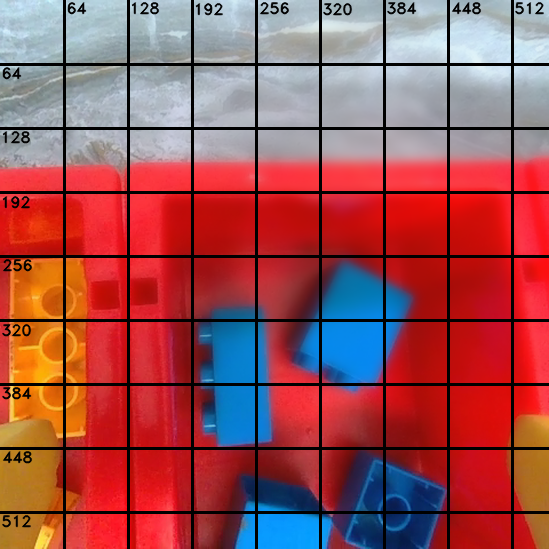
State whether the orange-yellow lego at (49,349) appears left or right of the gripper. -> Left, I think.
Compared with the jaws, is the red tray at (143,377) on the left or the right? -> Left, I think.
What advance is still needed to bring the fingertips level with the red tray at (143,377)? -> Estimated 0.8 inches.
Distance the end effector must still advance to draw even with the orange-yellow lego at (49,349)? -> The orange-yellow lego at (49,349): 2.5 inches.
